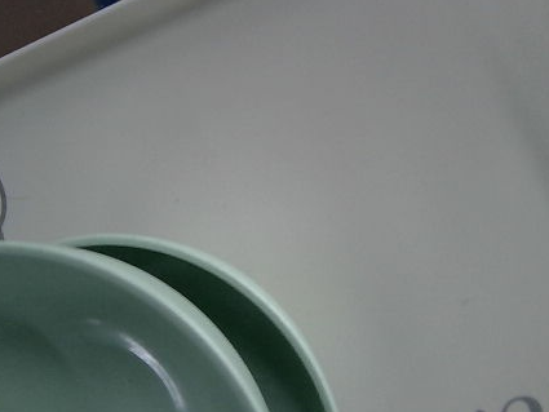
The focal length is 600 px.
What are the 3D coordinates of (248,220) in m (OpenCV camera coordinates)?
(-0.010, 0.005, 0.224)

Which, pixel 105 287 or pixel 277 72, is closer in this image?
pixel 105 287

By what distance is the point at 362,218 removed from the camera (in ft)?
0.716

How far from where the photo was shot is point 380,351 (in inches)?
8.70

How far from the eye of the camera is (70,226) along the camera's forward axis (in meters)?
0.234

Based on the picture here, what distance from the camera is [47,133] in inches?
9.15

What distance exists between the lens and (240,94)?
22.1 cm

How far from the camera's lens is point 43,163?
0.767 ft

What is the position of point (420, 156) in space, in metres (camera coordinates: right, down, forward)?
(0.051, -0.017, 0.214)

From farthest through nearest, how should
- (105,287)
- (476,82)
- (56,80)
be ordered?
(56,80) → (476,82) → (105,287)

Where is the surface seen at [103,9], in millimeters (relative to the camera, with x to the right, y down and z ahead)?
(-65, -75, 222)

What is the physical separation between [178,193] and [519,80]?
0.417 ft

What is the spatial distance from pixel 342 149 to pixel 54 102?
0.115m

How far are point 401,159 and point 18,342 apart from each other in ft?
0.465

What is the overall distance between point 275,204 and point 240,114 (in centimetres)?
3.6

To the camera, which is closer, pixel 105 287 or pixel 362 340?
pixel 105 287

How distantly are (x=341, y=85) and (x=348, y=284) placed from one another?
2.84 inches

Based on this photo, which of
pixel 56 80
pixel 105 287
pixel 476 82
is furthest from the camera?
pixel 56 80

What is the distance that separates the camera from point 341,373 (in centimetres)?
22.3

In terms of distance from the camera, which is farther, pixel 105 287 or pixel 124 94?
pixel 124 94

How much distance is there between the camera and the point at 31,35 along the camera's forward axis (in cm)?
23.2

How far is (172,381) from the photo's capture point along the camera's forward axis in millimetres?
188

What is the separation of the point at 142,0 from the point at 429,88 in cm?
11.0
